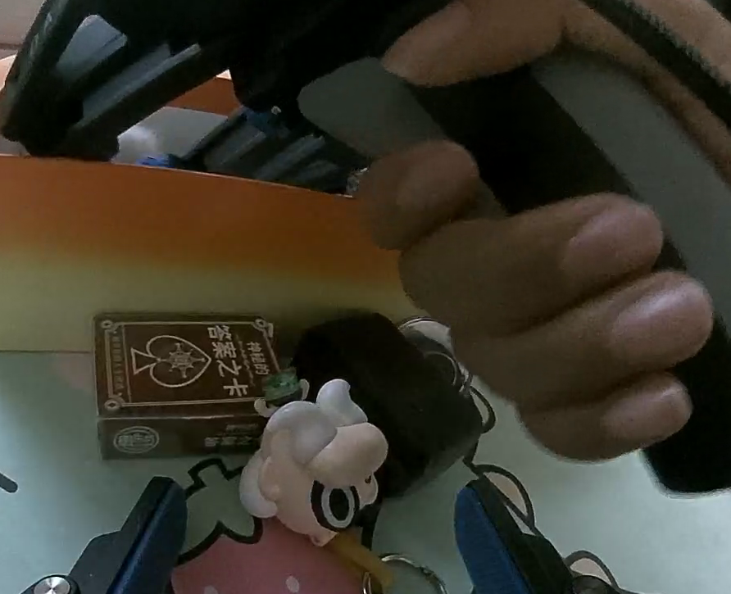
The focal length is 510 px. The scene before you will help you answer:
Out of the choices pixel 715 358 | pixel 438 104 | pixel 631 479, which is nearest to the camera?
pixel 715 358

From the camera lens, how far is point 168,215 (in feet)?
0.42

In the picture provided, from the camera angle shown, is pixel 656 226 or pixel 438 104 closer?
pixel 656 226

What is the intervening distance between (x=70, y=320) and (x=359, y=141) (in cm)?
10.2

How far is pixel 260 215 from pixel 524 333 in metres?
0.09

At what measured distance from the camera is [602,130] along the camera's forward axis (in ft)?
0.25

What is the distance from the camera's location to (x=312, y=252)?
0.16m

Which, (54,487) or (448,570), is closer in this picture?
(54,487)

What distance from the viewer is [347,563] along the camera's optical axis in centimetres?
12.6

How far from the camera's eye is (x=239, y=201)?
13.4cm

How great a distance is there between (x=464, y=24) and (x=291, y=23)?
34 mm

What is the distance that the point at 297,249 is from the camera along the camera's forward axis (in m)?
0.15

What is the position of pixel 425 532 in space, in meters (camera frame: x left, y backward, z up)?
(-0.020, -0.146, -0.074)

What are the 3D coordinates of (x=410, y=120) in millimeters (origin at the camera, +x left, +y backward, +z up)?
(-9, -94, 35)

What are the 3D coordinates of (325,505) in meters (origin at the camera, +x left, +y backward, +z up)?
(0.009, -0.118, -0.052)

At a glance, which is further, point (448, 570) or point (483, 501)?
point (448, 570)

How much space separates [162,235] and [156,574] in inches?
3.47

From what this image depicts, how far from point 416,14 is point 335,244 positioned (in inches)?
3.37

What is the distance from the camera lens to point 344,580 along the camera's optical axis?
12.1 cm

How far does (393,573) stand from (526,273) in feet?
0.32

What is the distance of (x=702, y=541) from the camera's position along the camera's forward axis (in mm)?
202

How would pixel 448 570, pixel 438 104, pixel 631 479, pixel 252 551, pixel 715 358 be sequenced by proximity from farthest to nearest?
pixel 631 479, pixel 448 570, pixel 252 551, pixel 438 104, pixel 715 358

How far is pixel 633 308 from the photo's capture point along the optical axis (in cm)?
6.7
